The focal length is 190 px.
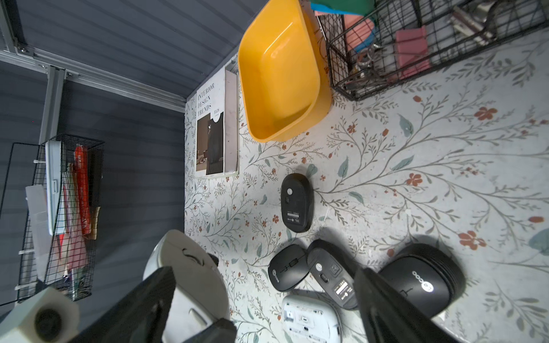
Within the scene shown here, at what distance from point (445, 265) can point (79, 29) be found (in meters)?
0.828

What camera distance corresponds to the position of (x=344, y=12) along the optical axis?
23.7 cm

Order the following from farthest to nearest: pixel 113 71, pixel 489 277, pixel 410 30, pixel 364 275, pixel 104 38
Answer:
pixel 113 71, pixel 104 38, pixel 410 30, pixel 489 277, pixel 364 275

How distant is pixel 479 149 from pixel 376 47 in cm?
17.7

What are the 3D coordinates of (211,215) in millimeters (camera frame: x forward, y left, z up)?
(590, 168, -135)

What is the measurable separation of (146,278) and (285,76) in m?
0.408

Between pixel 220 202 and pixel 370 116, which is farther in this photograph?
pixel 220 202

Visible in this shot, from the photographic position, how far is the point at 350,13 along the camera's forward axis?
23.8 cm

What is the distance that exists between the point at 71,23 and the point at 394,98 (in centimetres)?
71.6

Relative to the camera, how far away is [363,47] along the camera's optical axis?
0.956 feet

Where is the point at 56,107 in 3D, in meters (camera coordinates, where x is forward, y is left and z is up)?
(0.553, 0.604, 0.162)

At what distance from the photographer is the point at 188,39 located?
0.531 meters

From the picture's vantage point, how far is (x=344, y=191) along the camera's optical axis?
1.013ft

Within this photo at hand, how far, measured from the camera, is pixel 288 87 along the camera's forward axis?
1.320 ft

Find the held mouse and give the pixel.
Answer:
[190,267]

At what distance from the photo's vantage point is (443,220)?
0.225 metres

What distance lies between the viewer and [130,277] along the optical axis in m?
0.628

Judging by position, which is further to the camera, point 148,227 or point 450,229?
point 148,227
